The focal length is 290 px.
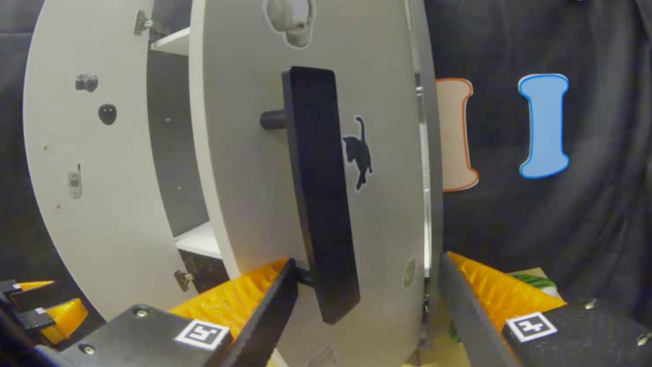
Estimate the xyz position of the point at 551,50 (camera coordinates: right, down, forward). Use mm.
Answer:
(532, -341, 438)

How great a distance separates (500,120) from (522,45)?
0.220 metres

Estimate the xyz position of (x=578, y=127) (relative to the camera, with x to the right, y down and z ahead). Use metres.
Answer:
(0.604, -0.128, 0.468)

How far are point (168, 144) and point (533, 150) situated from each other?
0.836 meters

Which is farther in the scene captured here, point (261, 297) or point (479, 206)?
point (479, 206)

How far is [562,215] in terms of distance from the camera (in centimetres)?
54.3

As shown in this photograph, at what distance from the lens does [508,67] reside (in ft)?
1.654

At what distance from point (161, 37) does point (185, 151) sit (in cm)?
29.7

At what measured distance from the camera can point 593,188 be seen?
0.484 metres

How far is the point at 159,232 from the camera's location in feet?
1.669

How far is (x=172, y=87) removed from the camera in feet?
1.747

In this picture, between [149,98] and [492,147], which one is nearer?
[149,98]

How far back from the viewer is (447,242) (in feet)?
2.296

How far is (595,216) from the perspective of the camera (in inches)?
19.56

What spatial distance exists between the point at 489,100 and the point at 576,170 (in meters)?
0.314

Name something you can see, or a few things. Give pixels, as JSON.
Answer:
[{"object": "black handle", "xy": [319, 191]}]

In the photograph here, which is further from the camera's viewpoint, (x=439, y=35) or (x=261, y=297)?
(x=439, y=35)

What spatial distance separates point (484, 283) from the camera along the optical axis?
106mm
